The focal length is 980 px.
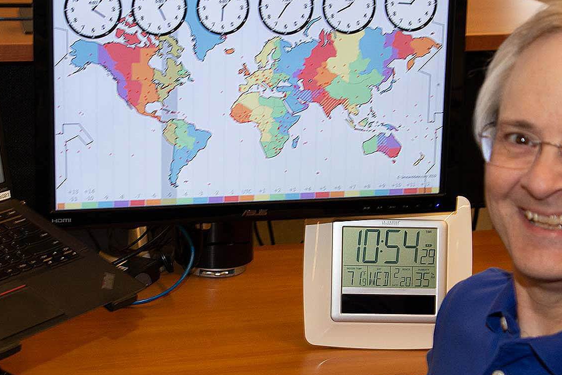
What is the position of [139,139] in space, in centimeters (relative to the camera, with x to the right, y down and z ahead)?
(-19, -6, 131)

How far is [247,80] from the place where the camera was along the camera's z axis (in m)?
1.33

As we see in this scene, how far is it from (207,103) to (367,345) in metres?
0.41

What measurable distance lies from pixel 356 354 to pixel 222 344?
0.62 ft

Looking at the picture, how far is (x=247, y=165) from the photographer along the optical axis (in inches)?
53.2

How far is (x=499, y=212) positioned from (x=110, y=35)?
0.57m

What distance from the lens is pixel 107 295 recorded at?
1303mm

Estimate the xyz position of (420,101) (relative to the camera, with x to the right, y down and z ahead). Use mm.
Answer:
(193, -120, 1369)

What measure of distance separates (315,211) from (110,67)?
13.5 inches

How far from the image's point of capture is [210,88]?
132cm

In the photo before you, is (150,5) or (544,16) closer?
(544,16)

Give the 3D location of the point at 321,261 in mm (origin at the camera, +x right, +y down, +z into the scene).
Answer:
(58, 108, 1421)

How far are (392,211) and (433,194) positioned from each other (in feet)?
0.21

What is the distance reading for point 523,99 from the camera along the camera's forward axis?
958 millimetres

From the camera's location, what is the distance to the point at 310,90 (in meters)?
1.34

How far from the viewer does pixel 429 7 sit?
4.41 ft

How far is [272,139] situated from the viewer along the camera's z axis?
1345 millimetres

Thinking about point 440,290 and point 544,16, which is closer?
point 544,16

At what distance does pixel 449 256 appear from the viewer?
1446 millimetres

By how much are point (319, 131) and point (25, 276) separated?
1.45 feet
